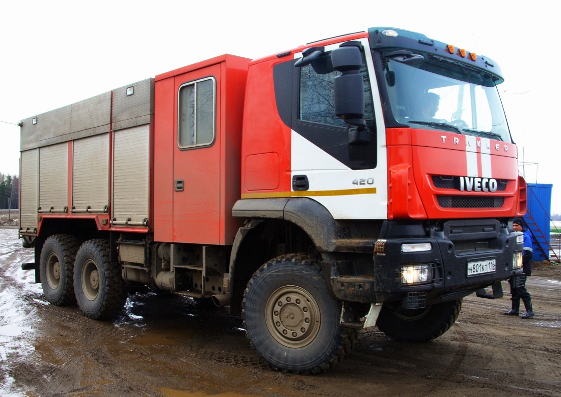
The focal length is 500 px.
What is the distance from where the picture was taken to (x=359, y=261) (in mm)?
4668

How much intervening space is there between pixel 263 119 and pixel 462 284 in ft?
8.65

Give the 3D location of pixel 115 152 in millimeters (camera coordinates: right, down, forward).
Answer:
(-2508, -703, 7645)

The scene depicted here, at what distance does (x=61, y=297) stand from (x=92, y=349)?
10.2 ft

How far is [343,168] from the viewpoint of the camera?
481 centimetres

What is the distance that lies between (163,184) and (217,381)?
2.88 meters

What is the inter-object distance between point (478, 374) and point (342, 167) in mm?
2515

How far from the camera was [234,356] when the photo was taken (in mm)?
5754

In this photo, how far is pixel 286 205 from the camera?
5117 mm

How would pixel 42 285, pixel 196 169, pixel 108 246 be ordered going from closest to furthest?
pixel 196 169 < pixel 108 246 < pixel 42 285

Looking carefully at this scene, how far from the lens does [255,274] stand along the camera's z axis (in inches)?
210

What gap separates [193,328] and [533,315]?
539 cm

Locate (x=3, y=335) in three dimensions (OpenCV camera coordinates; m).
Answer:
(-3.71, 1.84, 6.72)

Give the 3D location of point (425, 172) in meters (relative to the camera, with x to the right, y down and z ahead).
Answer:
(1.27, -0.23, 4.39)

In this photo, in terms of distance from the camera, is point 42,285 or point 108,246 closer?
point 108,246

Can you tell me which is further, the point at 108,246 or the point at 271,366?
the point at 108,246

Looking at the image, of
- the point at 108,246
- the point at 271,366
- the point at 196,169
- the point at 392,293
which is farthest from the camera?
the point at 108,246

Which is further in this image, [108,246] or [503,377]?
[108,246]

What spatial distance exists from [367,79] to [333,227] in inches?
55.5

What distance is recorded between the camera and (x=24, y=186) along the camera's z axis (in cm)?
1000

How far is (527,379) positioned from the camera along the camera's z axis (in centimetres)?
488

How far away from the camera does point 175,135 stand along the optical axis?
6602mm

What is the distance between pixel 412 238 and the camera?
439 centimetres
